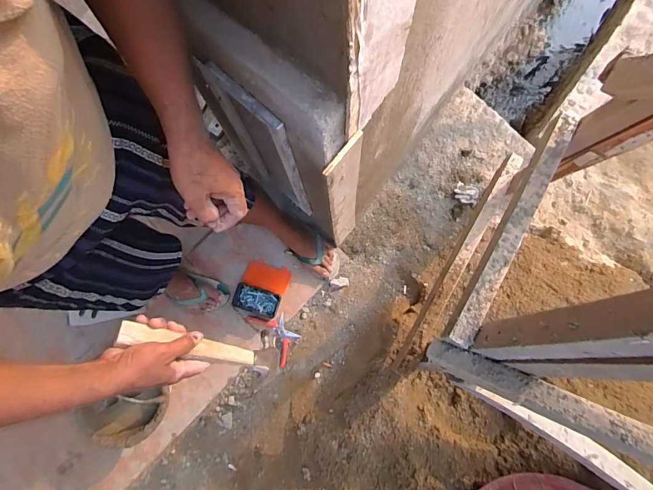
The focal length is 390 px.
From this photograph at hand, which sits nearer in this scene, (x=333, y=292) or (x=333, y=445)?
(x=333, y=445)

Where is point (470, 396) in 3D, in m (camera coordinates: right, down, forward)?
(0.397, 0.416, 1.056)

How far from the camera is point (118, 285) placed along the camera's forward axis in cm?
69.5

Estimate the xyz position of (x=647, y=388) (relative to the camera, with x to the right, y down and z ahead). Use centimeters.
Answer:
(79.4, 35.5, 94.2)

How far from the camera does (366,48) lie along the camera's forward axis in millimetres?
457

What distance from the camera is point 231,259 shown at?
4.251ft

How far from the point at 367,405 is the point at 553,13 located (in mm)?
2138

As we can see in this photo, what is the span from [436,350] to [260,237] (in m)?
0.769

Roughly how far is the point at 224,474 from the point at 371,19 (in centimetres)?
127.6

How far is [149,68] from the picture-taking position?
1.293 feet

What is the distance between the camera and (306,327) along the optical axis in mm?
1278

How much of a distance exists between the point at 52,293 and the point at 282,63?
1.548 feet

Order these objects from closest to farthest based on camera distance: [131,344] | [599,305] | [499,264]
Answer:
[599,305]
[131,344]
[499,264]

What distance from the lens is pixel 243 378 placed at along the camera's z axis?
1243 mm

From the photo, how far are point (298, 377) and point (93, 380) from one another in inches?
32.03

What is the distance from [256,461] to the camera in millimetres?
1207

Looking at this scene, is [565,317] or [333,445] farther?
[333,445]

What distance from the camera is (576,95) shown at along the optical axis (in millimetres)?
1491

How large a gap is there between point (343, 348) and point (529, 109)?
151.7cm

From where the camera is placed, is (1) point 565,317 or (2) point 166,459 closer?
(1) point 565,317

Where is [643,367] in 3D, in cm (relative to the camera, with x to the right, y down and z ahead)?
(32.1, 12.4, 38.5)

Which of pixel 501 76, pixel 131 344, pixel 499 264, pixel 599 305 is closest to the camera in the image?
pixel 599 305

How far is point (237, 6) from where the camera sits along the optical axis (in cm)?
51.6
